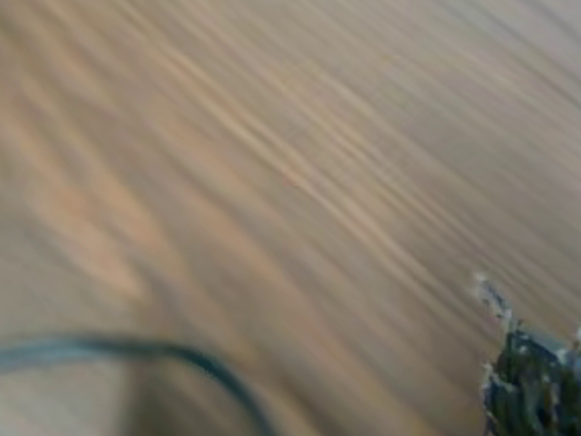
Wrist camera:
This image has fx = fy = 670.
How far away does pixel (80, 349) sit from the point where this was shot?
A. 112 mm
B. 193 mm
B
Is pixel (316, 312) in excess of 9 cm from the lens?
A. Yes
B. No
A
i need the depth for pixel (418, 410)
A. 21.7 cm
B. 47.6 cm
A
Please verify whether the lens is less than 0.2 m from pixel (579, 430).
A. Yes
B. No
A
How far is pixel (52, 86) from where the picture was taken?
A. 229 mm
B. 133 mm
A
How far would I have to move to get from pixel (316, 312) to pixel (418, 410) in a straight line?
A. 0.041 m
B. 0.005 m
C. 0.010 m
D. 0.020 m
A
